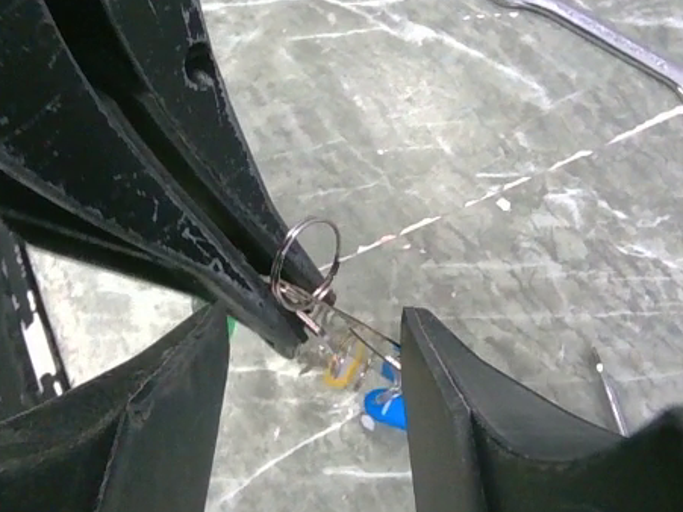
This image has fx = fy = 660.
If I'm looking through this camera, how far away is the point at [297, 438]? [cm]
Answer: 33.6 cm.
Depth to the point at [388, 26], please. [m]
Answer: 0.405 m.
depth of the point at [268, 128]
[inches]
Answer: 15.2 in.
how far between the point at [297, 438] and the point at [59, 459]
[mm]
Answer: 279 mm.
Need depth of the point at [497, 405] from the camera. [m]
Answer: 0.087 m.
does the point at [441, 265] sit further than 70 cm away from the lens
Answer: No.
